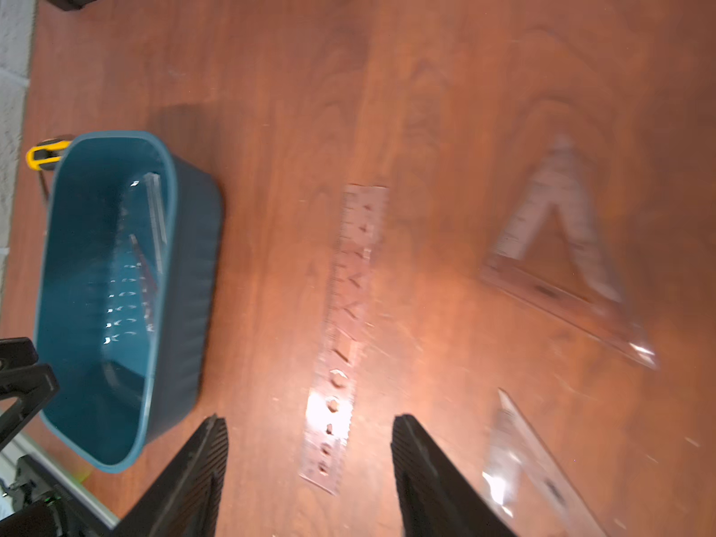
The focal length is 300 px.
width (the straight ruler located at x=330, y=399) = 31 mm.
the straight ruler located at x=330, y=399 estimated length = 206 mm.
